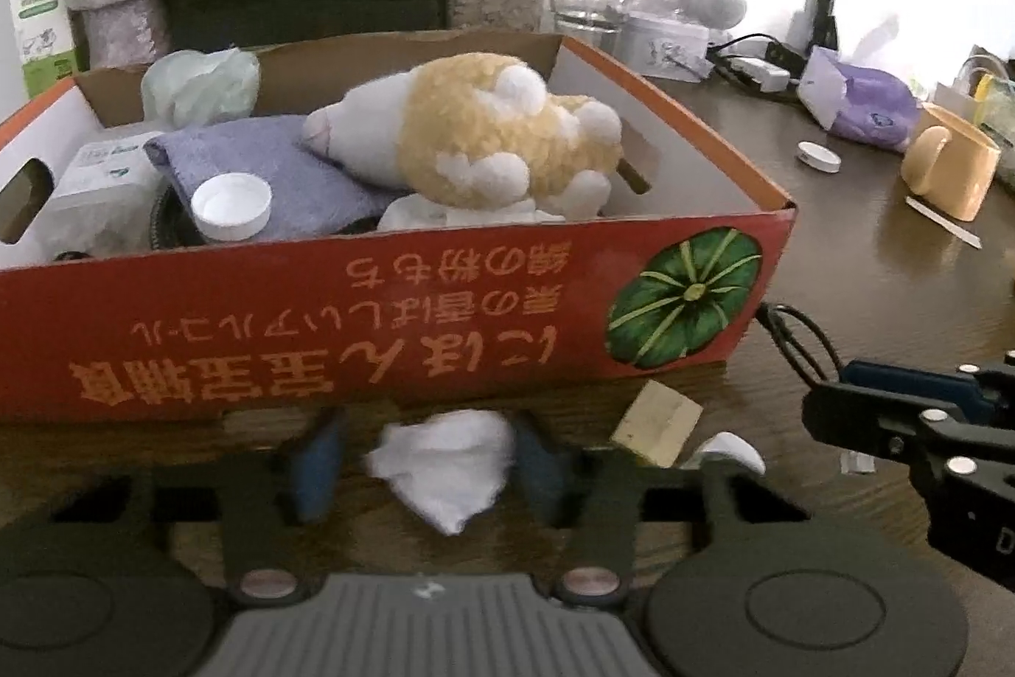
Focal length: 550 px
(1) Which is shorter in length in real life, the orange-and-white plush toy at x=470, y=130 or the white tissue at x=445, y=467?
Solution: The white tissue.
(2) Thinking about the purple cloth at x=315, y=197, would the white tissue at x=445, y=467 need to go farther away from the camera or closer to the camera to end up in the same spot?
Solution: Farther.
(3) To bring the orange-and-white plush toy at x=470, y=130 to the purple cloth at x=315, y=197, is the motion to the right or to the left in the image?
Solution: Left.
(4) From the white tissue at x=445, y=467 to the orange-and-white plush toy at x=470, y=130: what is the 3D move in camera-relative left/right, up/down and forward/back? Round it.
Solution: 1 cm right, then 10 cm up, then 4 cm forward.
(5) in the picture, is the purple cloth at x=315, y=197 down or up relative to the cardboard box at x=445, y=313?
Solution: Up.
